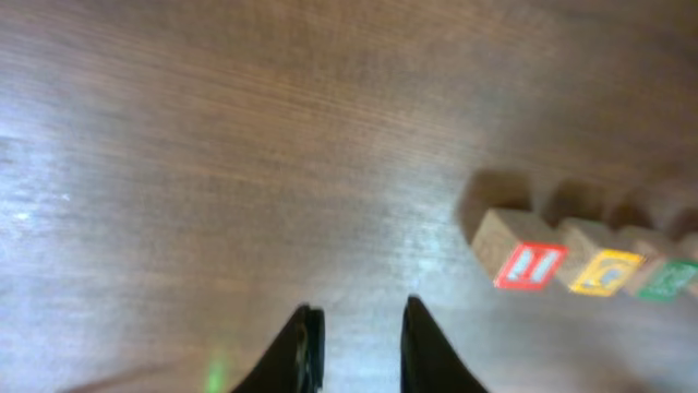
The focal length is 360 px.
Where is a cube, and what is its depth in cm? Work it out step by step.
Position in the image: (668, 271)
Edge pixels: (629, 293), (668, 239)
Apparent size = sqrt((668 - 629)^2 + (293 - 239)^2) = 67 px
True size: about 4.0 cm
Depth = focal length * true size / apparent size = 360 * 4.0 / 67 = 21.5 cm
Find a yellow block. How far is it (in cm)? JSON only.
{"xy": [612, 268], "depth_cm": 18.8}
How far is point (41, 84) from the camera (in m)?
0.13
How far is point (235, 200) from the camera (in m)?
0.17
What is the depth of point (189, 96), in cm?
14.0
